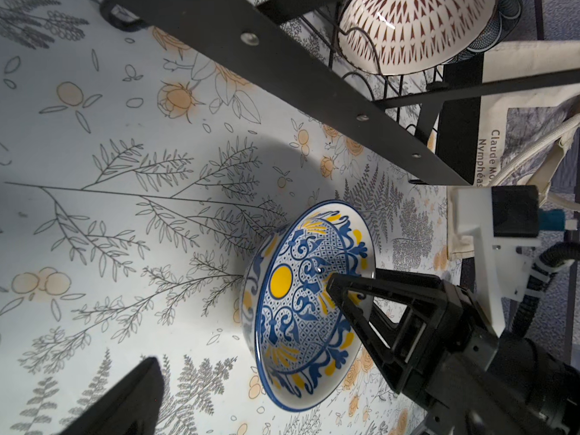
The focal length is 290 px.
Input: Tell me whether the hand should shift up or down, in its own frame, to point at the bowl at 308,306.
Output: down
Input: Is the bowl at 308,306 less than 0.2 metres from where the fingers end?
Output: yep
